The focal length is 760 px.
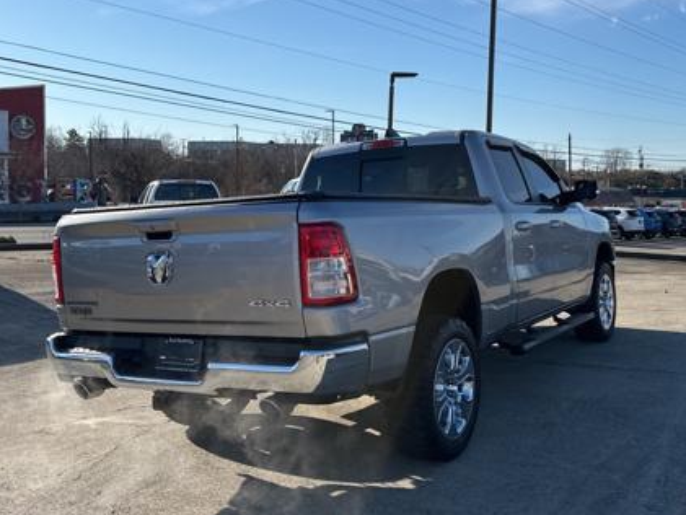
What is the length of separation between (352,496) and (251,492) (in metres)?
0.54

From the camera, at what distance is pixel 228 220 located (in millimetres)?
3786

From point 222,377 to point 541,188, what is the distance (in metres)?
3.83

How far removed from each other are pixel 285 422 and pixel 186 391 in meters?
1.46

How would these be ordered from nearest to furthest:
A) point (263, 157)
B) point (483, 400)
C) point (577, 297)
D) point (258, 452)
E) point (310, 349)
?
point (310, 349)
point (258, 452)
point (483, 400)
point (577, 297)
point (263, 157)

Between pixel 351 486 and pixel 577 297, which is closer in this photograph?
pixel 351 486

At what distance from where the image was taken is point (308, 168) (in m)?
6.44

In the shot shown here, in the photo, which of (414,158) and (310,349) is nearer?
(310,349)

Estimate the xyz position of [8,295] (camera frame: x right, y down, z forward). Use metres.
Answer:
(-4.56, 0.51, 10.81)

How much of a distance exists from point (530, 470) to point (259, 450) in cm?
165

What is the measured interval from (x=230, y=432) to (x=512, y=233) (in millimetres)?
2382

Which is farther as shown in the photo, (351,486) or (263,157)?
(263,157)

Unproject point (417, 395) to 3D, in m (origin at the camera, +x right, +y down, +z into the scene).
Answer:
(0.41, 0.76, 4.18)

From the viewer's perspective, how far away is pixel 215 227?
385cm

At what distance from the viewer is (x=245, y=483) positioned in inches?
168

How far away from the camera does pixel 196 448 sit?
15.9 feet

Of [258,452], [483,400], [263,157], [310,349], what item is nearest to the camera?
[310,349]

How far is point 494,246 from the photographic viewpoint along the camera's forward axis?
5.10 metres

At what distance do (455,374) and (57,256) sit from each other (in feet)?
8.03

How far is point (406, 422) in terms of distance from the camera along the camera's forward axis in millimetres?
4227

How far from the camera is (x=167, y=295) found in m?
4.05

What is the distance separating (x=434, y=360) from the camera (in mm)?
4206

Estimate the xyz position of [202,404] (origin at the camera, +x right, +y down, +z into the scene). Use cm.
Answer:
(-91, 96, 508)
